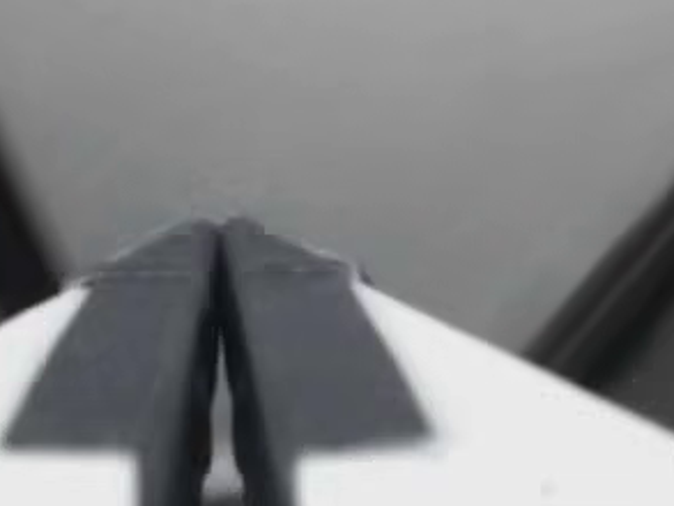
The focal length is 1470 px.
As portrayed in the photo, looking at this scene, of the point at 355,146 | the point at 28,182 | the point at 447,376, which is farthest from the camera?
the point at 355,146

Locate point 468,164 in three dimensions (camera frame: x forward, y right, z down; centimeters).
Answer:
(58.1, 5.1, -3.5)

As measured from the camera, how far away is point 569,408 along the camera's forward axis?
76mm

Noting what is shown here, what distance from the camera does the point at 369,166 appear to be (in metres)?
0.539

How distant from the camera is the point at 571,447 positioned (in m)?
0.071

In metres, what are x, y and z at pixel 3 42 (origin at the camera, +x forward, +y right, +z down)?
(0.413, -0.095, -0.060)

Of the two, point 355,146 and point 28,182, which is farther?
point 355,146

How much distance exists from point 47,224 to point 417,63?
0.559ft

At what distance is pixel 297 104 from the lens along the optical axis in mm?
506

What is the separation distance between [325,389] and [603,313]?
568mm

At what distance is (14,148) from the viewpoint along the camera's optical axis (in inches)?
16.72

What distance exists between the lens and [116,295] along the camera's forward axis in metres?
0.096

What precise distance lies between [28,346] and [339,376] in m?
0.019

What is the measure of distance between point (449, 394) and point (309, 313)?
1.6 cm

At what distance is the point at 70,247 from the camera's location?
44.8cm

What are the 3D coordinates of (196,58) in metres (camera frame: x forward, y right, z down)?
(0.467, -0.045, -0.062)

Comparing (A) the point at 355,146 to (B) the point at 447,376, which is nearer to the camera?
(B) the point at 447,376

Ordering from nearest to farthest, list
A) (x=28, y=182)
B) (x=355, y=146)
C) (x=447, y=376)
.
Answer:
(x=447, y=376) → (x=28, y=182) → (x=355, y=146)

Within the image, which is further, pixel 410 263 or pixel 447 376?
pixel 410 263

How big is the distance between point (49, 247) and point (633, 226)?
1.051 feet

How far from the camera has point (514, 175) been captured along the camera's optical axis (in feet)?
1.984

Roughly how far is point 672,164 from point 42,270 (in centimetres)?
35.6

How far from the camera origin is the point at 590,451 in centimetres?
7.1
